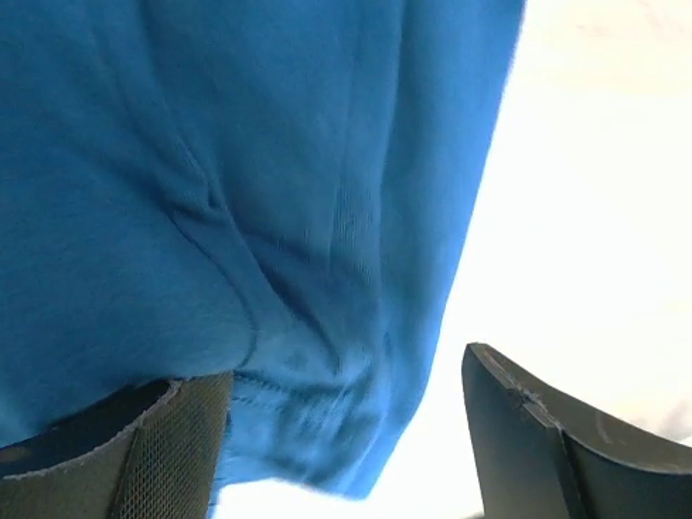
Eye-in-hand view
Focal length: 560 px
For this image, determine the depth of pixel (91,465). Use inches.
2.7

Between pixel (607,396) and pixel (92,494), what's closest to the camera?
pixel (92,494)

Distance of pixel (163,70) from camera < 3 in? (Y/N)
N.

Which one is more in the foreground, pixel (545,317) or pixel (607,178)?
pixel (607,178)

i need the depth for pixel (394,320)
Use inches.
6.6

